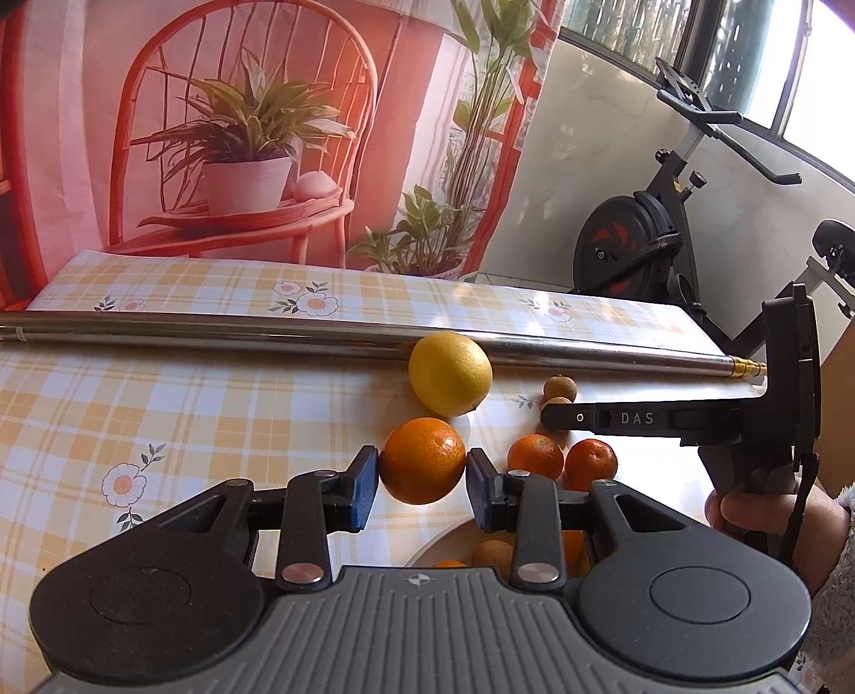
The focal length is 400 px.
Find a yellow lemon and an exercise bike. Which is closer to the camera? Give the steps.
Yellow lemon: at (450, 380), depth ≈ 25.8 cm
Exercise bike: at (657, 235), depth ≈ 102.6 cm
Comparison: 25.8 < 102.6
Closer to the camera: yellow lemon
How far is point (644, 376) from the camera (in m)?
0.39
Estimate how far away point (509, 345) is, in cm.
32.9
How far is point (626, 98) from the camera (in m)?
1.11
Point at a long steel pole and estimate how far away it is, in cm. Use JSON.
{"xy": [213, 331], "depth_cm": 26.8}
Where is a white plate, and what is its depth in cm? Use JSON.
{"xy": [443, 544], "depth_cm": 18.5}
